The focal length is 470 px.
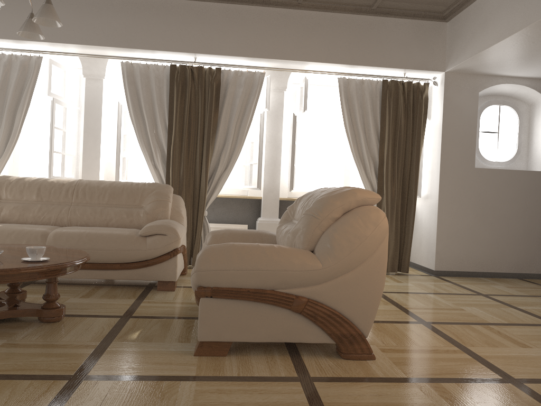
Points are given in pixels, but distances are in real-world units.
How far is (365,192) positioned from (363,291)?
1.78ft

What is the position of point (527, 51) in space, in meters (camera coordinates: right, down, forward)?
(2.44, -1.44, 4.45)

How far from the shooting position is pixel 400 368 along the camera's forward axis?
2.32 metres

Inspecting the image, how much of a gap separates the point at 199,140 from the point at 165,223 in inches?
58.3

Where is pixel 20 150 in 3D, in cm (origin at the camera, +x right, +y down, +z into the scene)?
(-311, -65, 582)

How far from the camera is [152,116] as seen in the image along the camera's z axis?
204 inches

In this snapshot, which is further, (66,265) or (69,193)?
(69,193)

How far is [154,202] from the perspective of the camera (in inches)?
172

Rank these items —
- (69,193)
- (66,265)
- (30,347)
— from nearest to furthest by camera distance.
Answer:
(30,347) → (66,265) → (69,193)

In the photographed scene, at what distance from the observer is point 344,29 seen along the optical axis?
5.15 meters

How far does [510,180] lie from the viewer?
17.6 ft

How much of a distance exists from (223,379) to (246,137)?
432cm

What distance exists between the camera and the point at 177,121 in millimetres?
5070

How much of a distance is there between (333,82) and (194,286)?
426cm

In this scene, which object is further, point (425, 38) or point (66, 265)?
point (425, 38)

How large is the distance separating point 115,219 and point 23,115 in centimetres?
181

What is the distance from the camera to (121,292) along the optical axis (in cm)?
372

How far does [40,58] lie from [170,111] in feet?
4.89

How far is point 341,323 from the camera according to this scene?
7.86ft

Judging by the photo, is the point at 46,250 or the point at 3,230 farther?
the point at 3,230

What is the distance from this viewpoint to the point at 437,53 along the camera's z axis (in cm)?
526

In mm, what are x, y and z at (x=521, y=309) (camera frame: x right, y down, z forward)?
(2027, 859, 3781)

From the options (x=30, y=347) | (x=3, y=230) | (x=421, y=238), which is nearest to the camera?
(x=30, y=347)
